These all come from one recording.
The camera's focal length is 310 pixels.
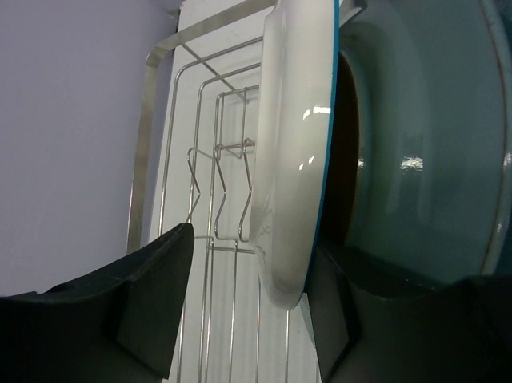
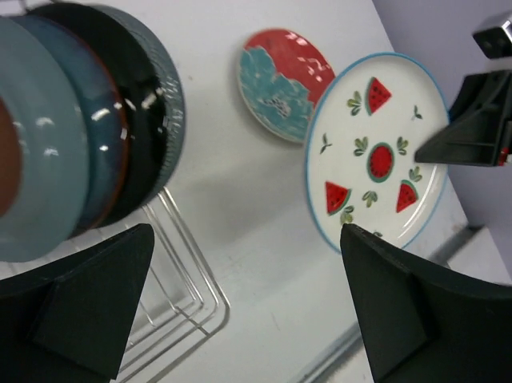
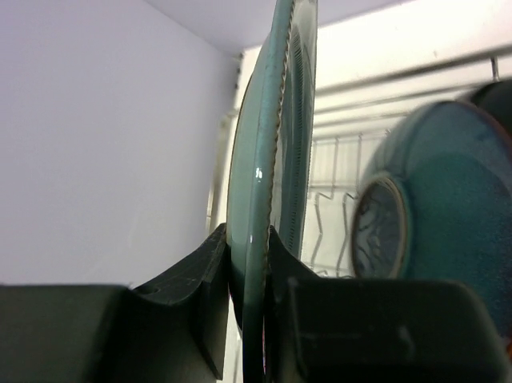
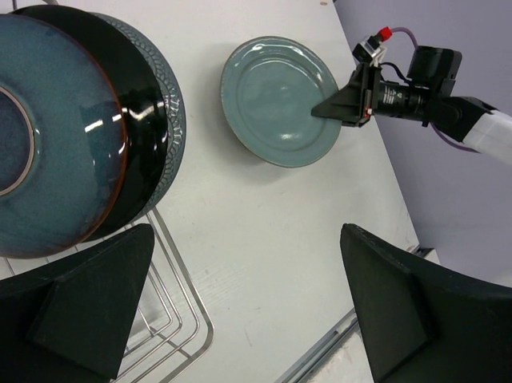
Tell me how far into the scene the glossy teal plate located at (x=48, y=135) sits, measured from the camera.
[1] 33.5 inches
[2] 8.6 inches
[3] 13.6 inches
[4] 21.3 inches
2

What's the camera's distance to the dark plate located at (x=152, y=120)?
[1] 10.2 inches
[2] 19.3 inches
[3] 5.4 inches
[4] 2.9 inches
1

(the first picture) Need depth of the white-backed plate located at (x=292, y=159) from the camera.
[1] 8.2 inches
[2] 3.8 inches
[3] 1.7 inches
2

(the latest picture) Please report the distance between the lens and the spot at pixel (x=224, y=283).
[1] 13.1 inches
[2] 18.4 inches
2

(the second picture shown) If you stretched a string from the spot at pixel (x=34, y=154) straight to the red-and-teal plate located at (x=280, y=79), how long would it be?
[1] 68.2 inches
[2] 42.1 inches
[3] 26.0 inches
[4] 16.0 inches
4

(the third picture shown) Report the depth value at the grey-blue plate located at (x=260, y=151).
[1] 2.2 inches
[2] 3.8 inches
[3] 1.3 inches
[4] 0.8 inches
2

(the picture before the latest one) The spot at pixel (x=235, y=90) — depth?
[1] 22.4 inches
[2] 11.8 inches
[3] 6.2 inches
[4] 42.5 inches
1

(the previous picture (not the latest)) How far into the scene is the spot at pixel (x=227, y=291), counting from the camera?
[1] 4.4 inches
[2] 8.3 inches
1

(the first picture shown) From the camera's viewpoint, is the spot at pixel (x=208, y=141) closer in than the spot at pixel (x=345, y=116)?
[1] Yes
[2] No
2

